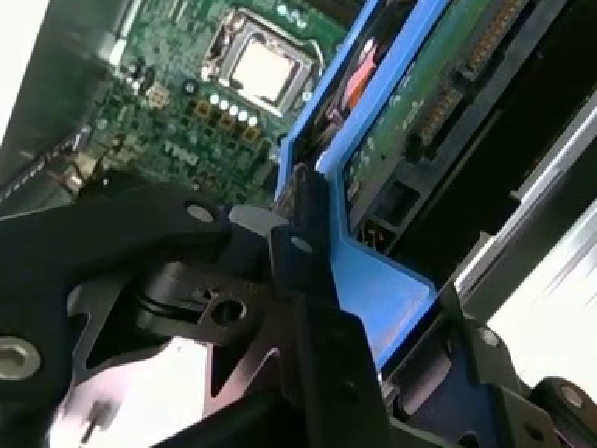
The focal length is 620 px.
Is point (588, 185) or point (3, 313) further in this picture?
point (588, 185)

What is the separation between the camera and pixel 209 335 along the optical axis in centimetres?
10.7

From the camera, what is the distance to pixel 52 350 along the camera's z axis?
7.0cm

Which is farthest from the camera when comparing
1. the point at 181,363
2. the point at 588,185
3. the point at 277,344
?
the point at 181,363

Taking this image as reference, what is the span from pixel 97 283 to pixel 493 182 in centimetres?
8.6

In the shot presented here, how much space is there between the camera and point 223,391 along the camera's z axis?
0.10 m

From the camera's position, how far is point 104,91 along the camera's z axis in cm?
44.1

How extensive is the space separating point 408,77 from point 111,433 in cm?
55.4

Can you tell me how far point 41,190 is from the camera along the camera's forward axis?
0.40 meters

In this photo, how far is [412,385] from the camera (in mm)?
127

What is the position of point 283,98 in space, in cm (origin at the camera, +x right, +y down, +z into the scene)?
(-1.0, -8.5, 42.9)

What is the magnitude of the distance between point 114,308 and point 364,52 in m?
0.14

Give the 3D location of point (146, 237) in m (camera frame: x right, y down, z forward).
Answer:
(-0.023, 0.002, 0.096)

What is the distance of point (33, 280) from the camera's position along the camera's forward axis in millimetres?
78

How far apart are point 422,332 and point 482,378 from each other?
0.093 ft

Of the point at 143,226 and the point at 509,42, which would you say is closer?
the point at 143,226

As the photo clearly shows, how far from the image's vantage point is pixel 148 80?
0.43 metres

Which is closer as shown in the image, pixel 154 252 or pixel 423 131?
pixel 154 252

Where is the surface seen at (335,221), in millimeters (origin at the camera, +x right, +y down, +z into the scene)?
(8, 0, 139)

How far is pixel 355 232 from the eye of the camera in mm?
142

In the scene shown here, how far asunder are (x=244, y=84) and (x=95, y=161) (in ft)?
0.40

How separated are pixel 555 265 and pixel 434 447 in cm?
45.4

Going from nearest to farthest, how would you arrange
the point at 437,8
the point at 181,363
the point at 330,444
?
the point at 330,444, the point at 437,8, the point at 181,363
